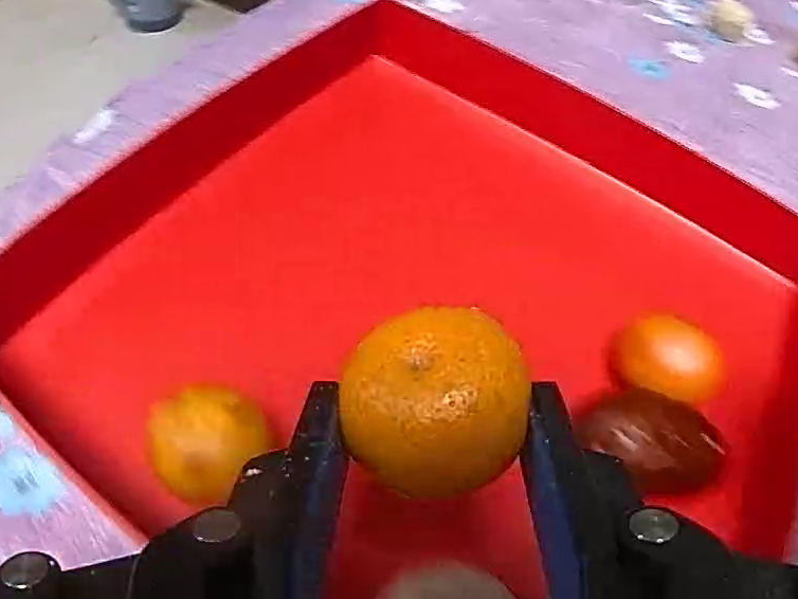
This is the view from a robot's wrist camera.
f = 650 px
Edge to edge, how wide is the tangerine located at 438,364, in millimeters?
32mm.
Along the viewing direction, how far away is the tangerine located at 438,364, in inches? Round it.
4in.
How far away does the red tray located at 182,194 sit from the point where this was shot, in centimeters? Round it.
23cm.
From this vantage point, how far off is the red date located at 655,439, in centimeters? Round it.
17cm.
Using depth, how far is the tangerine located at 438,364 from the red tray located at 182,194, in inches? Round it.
6in.
